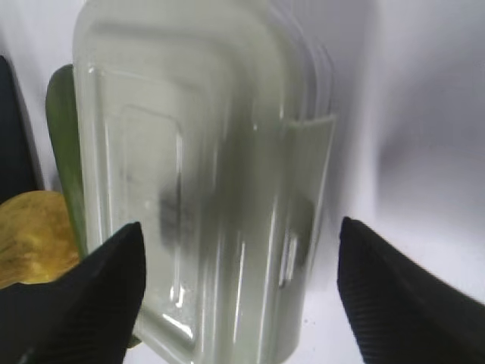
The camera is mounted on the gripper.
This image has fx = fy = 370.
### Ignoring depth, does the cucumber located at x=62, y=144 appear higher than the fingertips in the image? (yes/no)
Yes.

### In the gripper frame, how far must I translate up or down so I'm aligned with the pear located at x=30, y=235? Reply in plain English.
You'd move 2.7 inches down.

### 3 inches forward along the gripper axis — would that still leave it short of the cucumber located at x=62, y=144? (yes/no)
yes

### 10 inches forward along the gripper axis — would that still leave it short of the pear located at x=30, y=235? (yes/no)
no

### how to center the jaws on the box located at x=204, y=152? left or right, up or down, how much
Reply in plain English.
That's 0.4 inches left and 1.3 inches up.

